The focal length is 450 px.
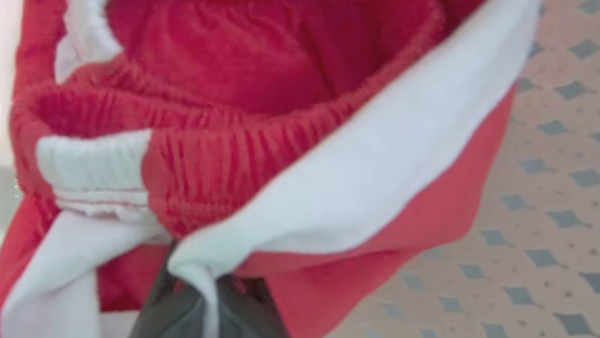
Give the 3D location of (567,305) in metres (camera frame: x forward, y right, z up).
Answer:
(0.144, 0.077, -0.040)

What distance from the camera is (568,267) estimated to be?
14.9cm

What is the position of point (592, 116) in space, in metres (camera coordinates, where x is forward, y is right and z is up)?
(0.162, 0.089, 0.016)

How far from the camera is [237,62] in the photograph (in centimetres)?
13.7

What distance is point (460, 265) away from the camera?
17.3cm

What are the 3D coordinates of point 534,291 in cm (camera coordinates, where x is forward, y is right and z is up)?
(15.3, 7.1, -3.8)

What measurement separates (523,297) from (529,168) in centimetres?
4.5

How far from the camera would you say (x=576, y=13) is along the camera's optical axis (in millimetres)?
169

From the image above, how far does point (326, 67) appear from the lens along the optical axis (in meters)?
0.146

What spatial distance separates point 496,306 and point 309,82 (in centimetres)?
9.5

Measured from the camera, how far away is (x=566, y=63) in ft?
0.565

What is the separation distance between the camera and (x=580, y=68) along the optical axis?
168mm

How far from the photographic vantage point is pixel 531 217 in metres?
0.164

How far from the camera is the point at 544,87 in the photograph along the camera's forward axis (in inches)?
6.95
